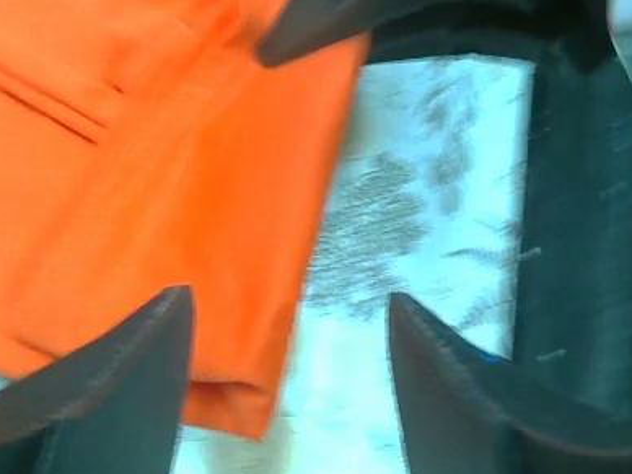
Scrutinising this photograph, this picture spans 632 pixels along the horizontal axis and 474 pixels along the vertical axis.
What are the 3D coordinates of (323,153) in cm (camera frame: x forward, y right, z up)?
(21.3, 0.2, 2.8)

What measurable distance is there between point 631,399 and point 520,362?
75 millimetres

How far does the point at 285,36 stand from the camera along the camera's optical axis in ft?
0.779

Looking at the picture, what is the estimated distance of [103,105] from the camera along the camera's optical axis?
23.0 centimetres

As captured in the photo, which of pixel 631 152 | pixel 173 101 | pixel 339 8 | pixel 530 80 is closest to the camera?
pixel 339 8

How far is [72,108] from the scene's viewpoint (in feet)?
0.744

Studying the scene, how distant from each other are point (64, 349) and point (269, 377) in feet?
0.222

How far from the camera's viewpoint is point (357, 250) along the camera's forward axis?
0.923 ft

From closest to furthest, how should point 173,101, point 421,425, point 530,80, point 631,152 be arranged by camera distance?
point 421,425 < point 173,101 < point 530,80 < point 631,152

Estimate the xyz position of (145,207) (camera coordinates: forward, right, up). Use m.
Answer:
(0.219, -0.059, 0.010)

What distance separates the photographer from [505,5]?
0.636ft

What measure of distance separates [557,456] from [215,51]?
223mm

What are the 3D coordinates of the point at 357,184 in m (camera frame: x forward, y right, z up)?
(0.289, 0.019, 0.024)

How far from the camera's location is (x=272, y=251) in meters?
0.195

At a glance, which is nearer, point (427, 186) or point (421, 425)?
point (421, 425)

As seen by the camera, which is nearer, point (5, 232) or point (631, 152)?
point (5, 232)

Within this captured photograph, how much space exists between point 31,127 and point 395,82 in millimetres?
170

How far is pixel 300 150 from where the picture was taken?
21.5cm

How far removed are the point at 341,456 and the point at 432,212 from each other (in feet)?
0.391

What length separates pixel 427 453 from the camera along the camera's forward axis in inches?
4.17

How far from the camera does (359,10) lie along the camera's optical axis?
0.695ft

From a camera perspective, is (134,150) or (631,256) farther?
(631,256)

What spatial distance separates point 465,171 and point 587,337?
10.7 centimetres
